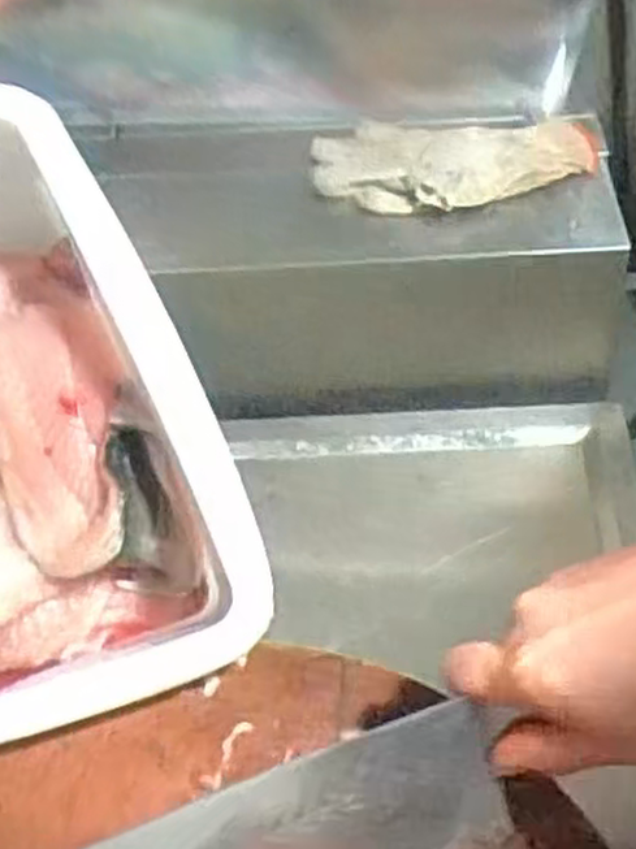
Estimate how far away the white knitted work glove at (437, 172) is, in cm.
66.8
